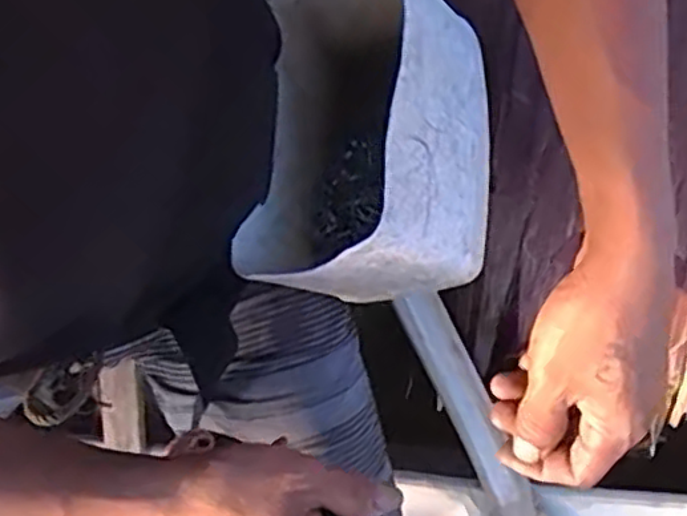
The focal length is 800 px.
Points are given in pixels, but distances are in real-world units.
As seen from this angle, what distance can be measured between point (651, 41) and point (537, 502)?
0.471m

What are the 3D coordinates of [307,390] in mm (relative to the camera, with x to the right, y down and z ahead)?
(-23, 87, 524)

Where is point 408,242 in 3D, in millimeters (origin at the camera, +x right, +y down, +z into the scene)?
(37, -8, 444)

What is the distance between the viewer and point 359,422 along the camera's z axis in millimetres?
549

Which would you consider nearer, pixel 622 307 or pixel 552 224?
pixel 622 307

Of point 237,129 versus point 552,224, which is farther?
point 552,224

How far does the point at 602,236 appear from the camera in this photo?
340mm

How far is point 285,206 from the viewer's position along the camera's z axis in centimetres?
53.2

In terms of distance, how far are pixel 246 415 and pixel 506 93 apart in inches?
11.58

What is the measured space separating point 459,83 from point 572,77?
150 mm

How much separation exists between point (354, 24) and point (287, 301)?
190 mm

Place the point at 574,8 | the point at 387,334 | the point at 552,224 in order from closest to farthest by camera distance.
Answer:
the point at 574,8
the point at 552,224
the point at 387,334

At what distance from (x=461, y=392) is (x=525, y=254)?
134 millimetres

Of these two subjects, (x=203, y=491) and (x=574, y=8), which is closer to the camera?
(x=574, y=8)

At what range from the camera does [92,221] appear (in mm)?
371

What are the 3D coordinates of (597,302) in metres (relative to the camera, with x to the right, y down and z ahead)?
(0.111, 0.019, 0.339)

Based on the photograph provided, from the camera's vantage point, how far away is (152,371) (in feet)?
1.838

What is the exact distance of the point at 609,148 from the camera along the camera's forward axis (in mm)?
329

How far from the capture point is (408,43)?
0.453 m

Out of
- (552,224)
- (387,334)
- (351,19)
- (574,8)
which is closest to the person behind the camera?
(574,8)

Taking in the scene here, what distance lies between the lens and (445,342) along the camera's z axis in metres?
0.656

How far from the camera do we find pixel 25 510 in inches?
14.99

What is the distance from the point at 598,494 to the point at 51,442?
1.609 ft
